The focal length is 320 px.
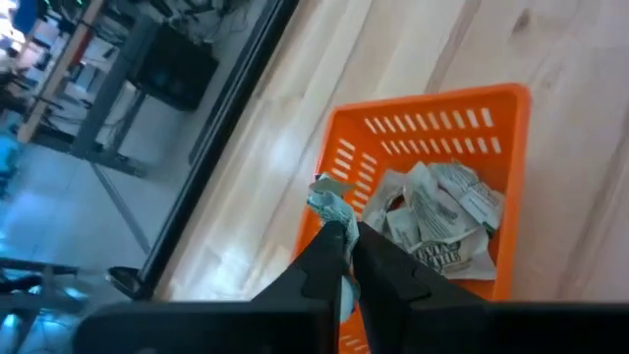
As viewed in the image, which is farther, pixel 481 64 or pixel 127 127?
pixel 127 127

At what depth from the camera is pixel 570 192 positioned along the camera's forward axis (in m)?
0.162

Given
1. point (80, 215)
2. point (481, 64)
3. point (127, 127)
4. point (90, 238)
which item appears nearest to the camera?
point (481, 64)

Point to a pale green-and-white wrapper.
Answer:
[329,197]

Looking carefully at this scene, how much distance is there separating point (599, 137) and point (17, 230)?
526.6cm

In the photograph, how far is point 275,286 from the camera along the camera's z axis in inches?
2.51

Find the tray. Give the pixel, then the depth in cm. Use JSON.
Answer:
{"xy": [423, 108], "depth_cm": 17.4}

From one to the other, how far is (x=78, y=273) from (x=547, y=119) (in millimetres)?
3516

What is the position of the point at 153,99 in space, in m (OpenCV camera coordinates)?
(-1.553, -0.760, 3.002)

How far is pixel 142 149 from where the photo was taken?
2.804 meters

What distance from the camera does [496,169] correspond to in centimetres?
18.6

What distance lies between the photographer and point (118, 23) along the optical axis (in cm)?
235.1

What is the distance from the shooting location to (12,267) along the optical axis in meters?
2.514

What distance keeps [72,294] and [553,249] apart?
3.454 meters

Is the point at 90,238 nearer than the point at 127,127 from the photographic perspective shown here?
No

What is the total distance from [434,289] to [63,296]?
3.399 meters

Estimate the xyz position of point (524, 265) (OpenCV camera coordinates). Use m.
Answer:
(0.108, 0.044, 0.164)

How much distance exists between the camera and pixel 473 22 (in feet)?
0.764

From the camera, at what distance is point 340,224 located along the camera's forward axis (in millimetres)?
104
